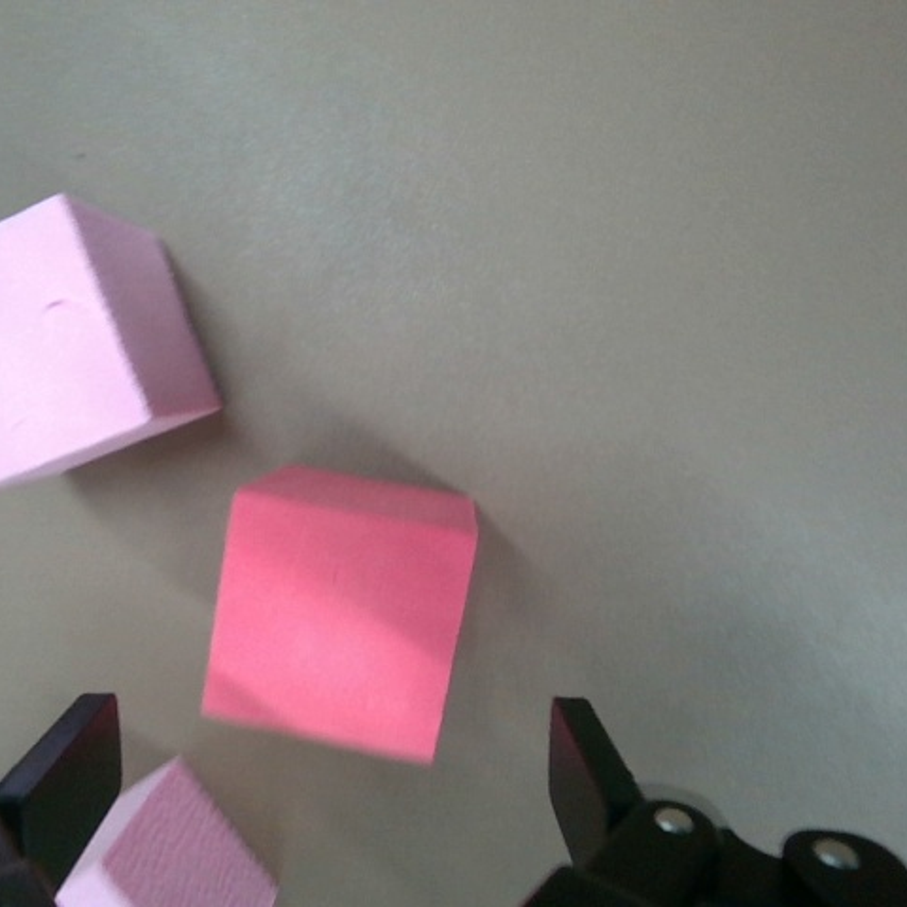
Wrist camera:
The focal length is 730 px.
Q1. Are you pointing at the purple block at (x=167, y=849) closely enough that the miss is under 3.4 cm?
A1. Nope.

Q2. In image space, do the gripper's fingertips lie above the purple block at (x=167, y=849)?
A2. Yep.

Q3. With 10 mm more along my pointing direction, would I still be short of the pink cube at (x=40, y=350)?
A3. Yep.

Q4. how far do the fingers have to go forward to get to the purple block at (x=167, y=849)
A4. About 5.6 cm along the axis.

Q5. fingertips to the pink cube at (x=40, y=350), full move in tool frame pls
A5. Go 7.5 cm to the left, 8.8 cm up and 2.8 cm forward.

